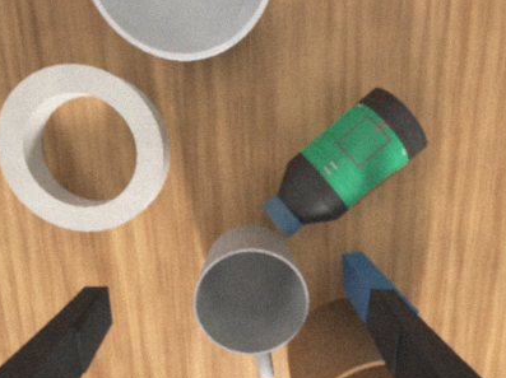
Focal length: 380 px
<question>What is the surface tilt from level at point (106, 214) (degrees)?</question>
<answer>0 deg</answer>
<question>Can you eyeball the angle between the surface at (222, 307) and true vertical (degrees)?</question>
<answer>3 deg</answer>
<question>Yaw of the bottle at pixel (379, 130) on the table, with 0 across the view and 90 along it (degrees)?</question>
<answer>41 deg</answer>
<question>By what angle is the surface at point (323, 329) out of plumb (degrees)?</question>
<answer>1 deg</answer>
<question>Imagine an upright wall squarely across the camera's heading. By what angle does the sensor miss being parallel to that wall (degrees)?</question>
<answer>81 deg</answer>
